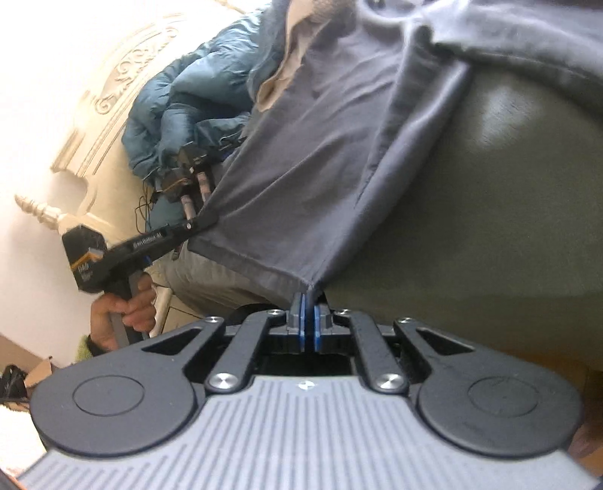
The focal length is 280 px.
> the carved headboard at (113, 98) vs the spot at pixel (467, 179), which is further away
the carved headboard at (113, 98)
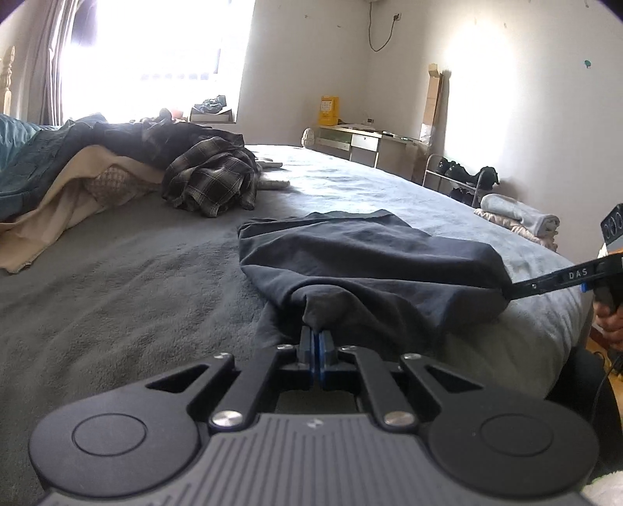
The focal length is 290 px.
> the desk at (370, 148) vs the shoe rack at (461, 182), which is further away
the desk
